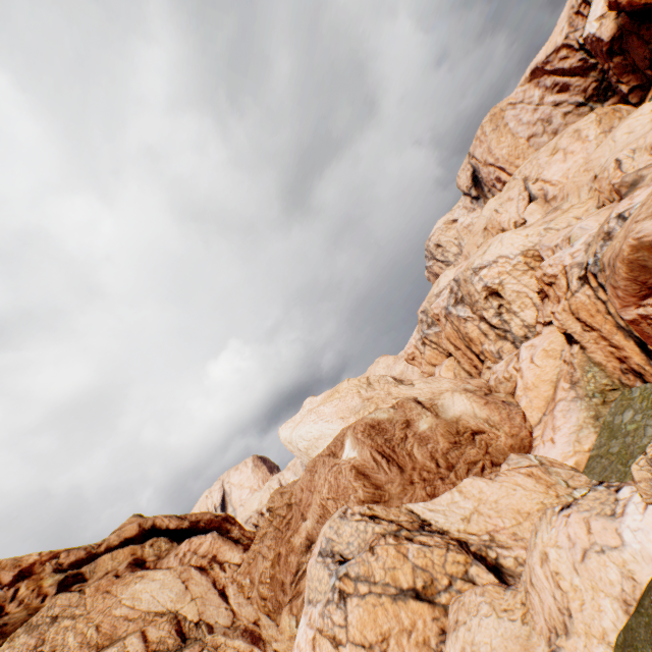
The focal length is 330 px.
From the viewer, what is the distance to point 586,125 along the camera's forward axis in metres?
42.8

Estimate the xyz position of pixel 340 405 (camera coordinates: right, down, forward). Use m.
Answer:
(1.65, 8.95, 36.47)

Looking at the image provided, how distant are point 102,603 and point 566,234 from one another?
1885 inches

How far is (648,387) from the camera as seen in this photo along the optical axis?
65.2ft

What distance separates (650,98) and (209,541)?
74541 millimetres

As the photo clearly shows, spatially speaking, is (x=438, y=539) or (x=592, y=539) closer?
(x=592, y=539)

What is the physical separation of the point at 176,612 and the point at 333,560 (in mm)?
11317

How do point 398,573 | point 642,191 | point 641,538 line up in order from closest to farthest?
point 641,538 → point 398,573 → point 642,191

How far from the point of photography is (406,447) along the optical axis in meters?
23.6

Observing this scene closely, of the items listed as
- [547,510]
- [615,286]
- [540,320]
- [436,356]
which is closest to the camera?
[615,286]

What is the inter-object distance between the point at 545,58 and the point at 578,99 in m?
10.1

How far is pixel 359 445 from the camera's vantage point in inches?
931

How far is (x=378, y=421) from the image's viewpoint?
25.7 metres

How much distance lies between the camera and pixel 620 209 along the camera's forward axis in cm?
1967

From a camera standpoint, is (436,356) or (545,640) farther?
(436,356)

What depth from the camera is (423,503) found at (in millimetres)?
21297

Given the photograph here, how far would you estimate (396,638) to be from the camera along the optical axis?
567 inches

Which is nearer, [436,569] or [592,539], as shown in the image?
[592,539]

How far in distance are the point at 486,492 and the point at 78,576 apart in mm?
30480

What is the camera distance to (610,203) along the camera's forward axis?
30.9 metres

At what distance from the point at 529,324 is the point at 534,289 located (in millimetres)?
4085

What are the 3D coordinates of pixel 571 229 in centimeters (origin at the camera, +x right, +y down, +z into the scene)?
(2419, -951, 3219)

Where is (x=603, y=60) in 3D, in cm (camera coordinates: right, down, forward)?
(4250, -4063, 4991)
